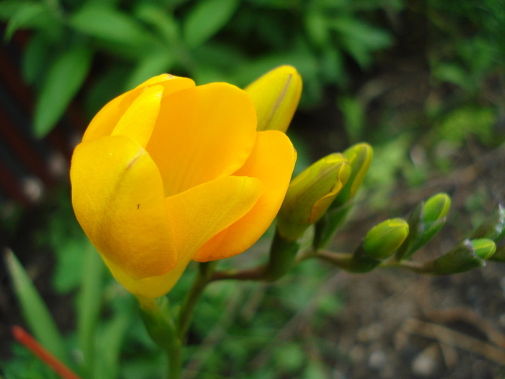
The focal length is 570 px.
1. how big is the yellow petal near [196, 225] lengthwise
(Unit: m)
0.035 metres, roughly.
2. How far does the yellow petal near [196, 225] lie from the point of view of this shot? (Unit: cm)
11.9 centimetres or so.
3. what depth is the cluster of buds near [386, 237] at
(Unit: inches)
5.5 inches or so.
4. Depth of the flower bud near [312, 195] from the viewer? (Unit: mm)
Around 134 millimetres.
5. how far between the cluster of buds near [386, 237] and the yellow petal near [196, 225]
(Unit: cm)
It comes to 5.0 centimetres.
